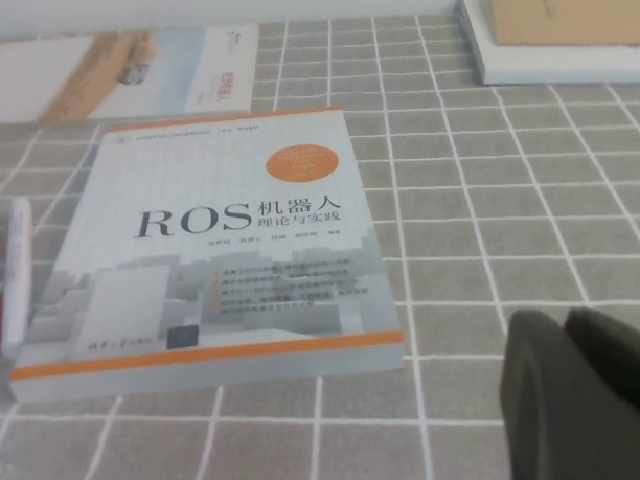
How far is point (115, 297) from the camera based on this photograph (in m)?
0.34

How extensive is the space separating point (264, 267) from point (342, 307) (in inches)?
2.17

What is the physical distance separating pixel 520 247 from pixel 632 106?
0.23 meters

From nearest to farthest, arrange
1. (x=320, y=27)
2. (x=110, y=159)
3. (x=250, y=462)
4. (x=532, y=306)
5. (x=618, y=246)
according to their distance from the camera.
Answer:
1. (x=250, y=462)
2. (x=532, y=306)
3. (x=618, y=246)
4. (x=110, y=159)
5. (x=320, y=27)

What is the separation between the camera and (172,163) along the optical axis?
0.45 m

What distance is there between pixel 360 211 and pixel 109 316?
16.0cm

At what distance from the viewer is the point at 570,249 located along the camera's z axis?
0.38 metres

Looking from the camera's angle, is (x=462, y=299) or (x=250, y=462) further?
(x=462, y=299)

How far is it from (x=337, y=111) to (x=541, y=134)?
159mm

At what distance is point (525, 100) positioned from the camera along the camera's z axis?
21.37 inches

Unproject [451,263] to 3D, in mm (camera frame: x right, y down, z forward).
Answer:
(77, 14, 374)

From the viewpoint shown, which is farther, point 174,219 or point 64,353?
point 174,219

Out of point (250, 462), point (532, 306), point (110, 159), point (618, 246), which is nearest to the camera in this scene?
point (250, 462)

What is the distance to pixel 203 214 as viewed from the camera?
39.7cm

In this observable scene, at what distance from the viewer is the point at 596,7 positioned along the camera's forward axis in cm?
63.2

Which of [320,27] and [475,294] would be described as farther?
[320,27]

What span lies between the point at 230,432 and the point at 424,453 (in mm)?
86

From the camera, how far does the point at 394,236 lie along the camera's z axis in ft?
1.30

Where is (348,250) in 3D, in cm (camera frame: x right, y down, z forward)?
(1.7, 0.6, 36.2)

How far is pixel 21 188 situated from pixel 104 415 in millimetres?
237

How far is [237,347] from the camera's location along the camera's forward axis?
0.30 meters

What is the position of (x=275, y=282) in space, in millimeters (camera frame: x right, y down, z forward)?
(-24, 23, 342)

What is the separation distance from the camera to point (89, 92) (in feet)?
1.95
